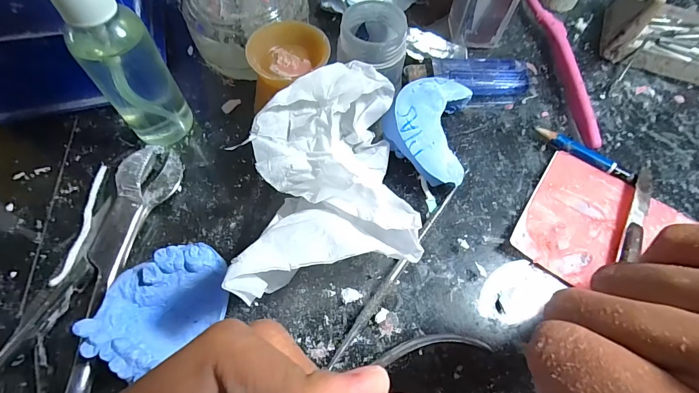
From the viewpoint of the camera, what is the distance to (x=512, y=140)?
0.758ft

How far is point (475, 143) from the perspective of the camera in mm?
227

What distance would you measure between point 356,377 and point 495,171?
0.574ft

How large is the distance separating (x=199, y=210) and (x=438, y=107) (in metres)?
0.145

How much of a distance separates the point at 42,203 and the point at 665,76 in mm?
405

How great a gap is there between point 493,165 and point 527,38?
119mm

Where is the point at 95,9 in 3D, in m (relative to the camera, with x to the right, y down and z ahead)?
(-0.105, -0.077, 0.150)

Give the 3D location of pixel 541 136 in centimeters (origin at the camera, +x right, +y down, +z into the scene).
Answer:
(12.1, -3.7, 22.8)

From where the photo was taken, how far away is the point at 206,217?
201 mm

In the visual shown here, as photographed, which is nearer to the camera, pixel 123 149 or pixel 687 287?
pixel 687 287

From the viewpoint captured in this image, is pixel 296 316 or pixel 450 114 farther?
pixel 450 114

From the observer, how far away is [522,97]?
0.794 feet

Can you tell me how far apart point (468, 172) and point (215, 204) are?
14.8 centimetres

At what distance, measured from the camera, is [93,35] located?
167 mm

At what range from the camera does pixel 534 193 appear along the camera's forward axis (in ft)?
0.691

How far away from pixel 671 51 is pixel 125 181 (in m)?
0.364

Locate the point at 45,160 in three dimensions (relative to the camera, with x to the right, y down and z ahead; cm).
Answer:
(-17.9, -2.1, 21.4)

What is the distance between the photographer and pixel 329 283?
18.6cm

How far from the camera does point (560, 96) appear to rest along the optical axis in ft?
0.804

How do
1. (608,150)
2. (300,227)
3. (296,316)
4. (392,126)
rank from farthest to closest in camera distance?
(608,150)
(392,126)
(296,316)
(300,227)

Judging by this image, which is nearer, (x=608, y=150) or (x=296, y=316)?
(x=296, y=316)

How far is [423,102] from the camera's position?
203mm

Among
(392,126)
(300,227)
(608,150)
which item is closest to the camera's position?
(300,227)
